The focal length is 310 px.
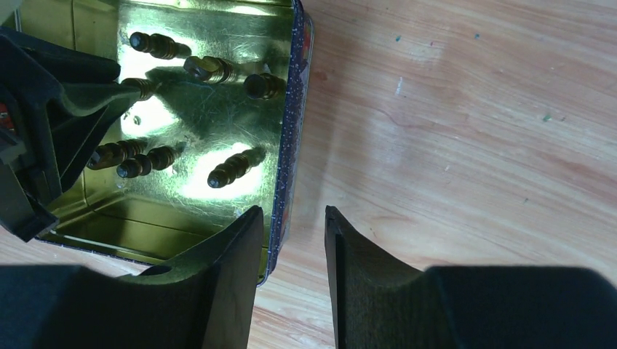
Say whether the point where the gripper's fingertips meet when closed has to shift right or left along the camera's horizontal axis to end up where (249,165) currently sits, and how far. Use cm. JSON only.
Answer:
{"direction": "left", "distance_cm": 3.4}

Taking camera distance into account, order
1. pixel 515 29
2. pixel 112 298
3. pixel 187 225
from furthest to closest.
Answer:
pixel 187 225 > pixel 515 29 > pixel 112 298

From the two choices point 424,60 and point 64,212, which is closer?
point 424,60

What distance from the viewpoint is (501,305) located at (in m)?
0.03

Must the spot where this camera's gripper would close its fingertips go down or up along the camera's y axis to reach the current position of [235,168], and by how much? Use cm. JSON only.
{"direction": "up", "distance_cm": 2.2}

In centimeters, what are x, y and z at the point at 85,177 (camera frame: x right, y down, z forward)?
(-16.7, 0.4, 23.5)

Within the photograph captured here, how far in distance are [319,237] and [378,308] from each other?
0.19 m

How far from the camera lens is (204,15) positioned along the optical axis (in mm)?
205

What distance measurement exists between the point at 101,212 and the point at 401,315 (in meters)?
0.27

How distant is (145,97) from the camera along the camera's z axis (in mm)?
223

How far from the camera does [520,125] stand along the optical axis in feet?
0.64

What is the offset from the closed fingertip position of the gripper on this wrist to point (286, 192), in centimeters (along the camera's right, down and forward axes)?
(-0.6, -0.8, 4.2)

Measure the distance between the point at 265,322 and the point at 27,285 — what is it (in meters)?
0.26

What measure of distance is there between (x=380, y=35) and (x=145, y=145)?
18.4 centimetres

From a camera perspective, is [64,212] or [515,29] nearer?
[515,29]

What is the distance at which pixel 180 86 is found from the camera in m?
0.22

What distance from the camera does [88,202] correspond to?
239mm

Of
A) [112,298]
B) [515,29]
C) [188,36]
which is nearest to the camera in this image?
[112,298]

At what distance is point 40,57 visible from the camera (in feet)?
0.46

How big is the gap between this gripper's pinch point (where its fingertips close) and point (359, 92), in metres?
0.10

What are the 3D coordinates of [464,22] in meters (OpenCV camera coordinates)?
(0.095, -0.089, 0.185)

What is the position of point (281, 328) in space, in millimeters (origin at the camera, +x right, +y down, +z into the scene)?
(-20, 132, 265)

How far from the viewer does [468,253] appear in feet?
0.73

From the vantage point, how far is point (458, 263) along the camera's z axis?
0.738ft

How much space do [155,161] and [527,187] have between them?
252 mm

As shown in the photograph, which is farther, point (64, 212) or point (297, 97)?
point (64, 212)

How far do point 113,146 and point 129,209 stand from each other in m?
0.06
